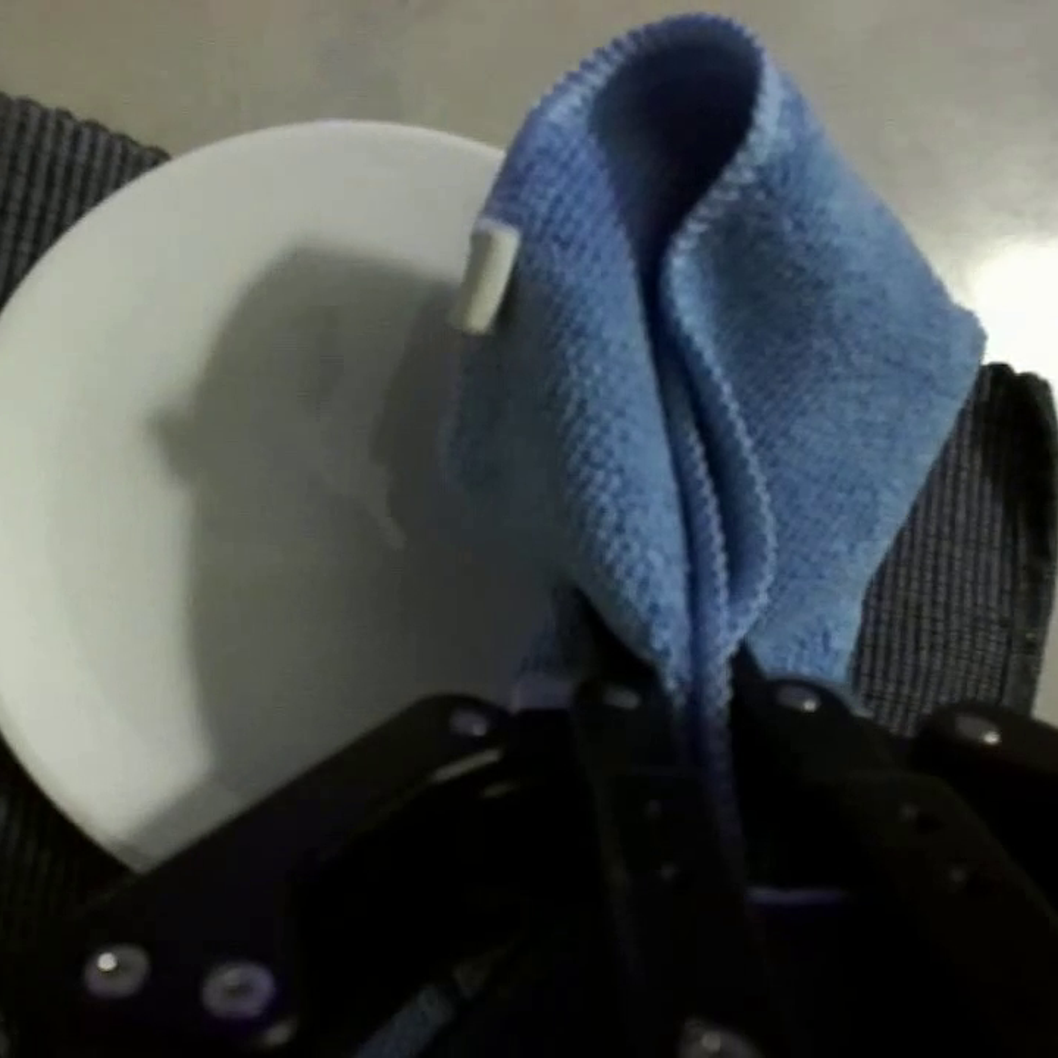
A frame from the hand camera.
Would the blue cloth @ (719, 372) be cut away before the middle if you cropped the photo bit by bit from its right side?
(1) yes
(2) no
1
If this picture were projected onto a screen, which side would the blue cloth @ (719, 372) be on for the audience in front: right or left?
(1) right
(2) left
1
